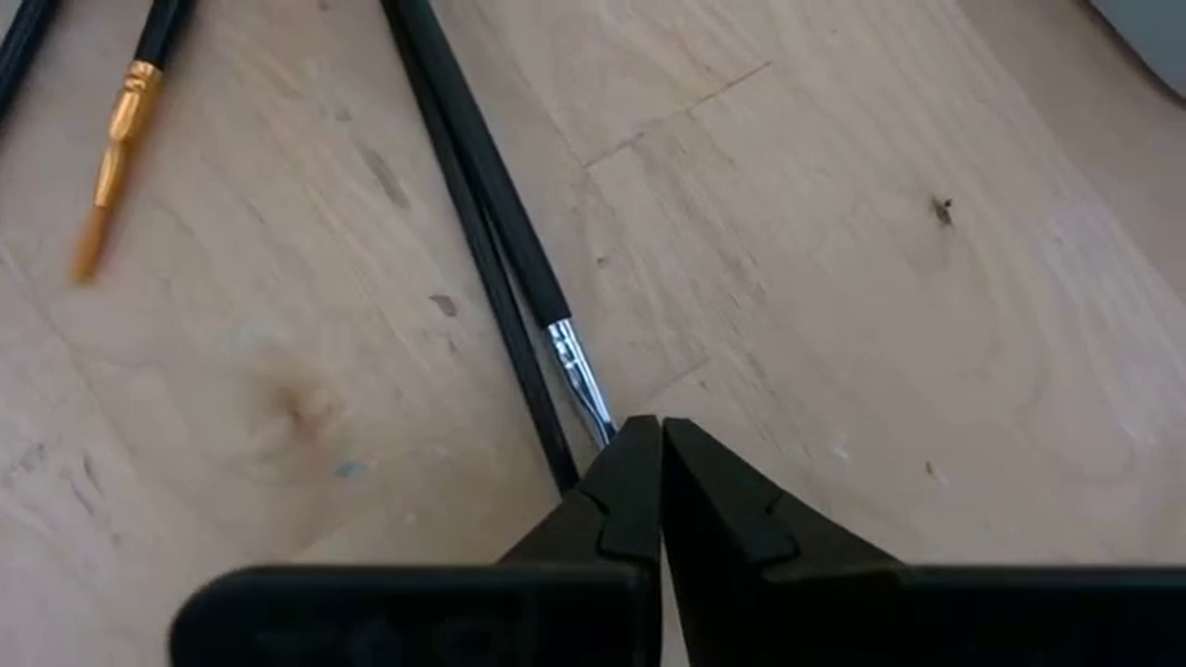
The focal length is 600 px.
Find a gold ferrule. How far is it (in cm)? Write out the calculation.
Position in the image: (141, 82)
Edge pixels: (99, 206), (149, 64)
Size in the image = sqrt((149 - 99)^2 + (206 - 64)^2) = 151 px
Real size ≈ 2.7 cm
Depth = focal length * real size / size in the image = 600 * 2.7 / 151 = 10.7 cm
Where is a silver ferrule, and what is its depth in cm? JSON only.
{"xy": [566, 343], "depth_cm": 10.8}
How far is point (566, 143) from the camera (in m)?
0.116
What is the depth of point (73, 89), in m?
0.108
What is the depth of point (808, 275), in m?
0.116
